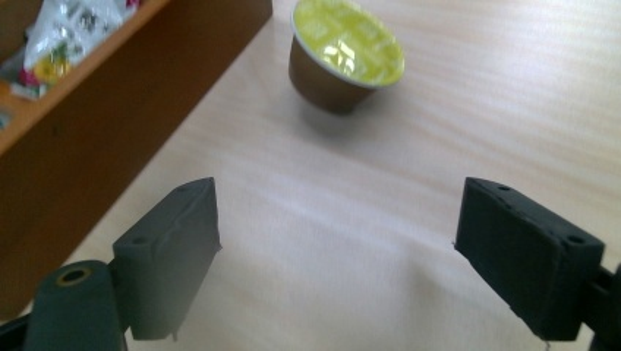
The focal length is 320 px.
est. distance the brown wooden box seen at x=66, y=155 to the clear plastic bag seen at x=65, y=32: 5.8 centimetres
